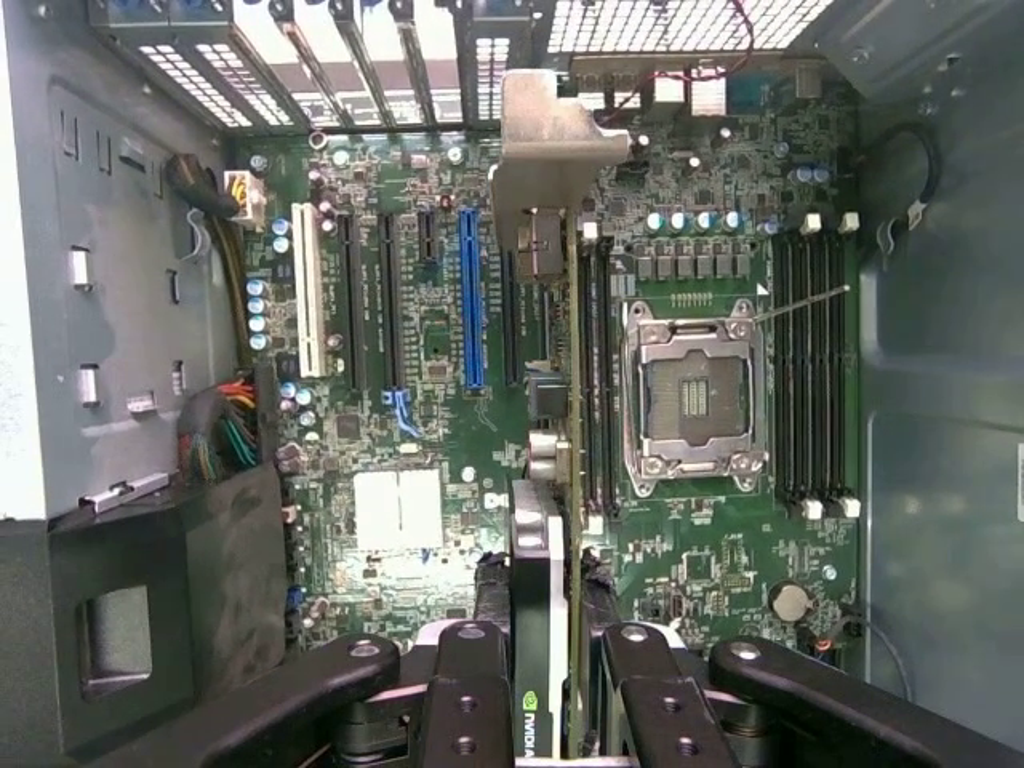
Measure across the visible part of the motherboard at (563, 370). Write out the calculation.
Actual size ≈ 30.6 cm
Opposite edges: (280, 380), (854, 360)
Size in pixels = √((854 - 280)² + (380 - 360)²) = 574 px
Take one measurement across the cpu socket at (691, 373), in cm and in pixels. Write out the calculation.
Actual size ≈ 8.4 cm
Opposite edges: (689, 318), (696, 476)
Size in pixels = √((696 - 689)² + (476 - 318)²) = 158 px
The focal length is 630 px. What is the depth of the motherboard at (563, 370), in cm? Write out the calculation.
Distance = focal length · actual size / size in pixels = 630 · 30.6 / 574 = 33.6 cm
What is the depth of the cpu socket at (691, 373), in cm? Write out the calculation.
Distance = focal length · actual size / size in pixels = 630 · 8.4 / 158 = 33.5 cm
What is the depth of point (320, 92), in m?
0.276
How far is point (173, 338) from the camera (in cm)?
26.6
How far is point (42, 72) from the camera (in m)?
0.193
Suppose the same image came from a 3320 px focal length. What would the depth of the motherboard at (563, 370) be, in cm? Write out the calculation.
Distance = focal length · actual size / size in pixels = 3320 · 30.6 / 574 = 177.0 cm
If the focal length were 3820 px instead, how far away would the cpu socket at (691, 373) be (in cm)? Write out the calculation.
Distance = focal length · actual size / size in pixels = 3820 · 8.4 / 158 = 203.1 cm
